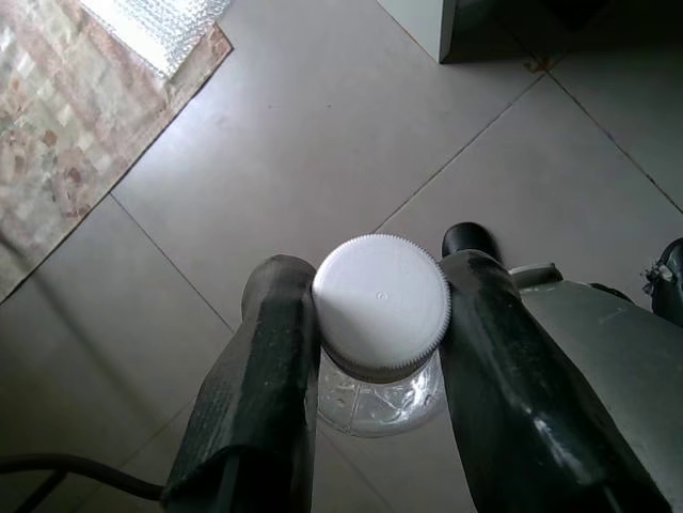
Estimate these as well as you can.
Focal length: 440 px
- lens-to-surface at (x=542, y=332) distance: 6.7 cm
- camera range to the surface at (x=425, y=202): 61.7 cm
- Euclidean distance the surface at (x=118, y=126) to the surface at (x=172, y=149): 9.9 cm
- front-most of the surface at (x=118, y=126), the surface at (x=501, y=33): the surface at (x=501, y=33)
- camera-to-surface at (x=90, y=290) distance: 73.5 cm
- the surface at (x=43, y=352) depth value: 77.7 cm
